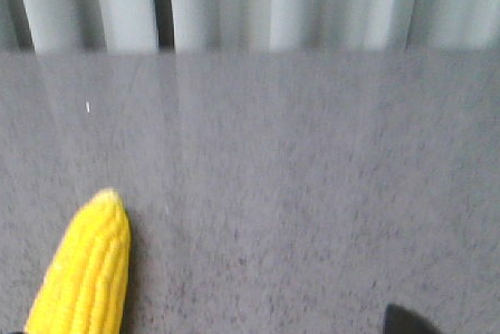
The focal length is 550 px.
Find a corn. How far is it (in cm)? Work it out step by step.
Position in the image: (77, 311)
Opposite edges: (34, 303), (121, 318)
Span in pixels = √((121 − 34)² + (318 − 303)²) = 88 px
Real span ≈ 4.9 cm
Distance = focal length × real span ÷ span in pixels = 550 × 4.9 ÷ 88 = 30.6 cm
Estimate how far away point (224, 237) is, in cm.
40.4
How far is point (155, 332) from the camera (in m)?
0.341
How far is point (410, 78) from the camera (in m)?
0.574
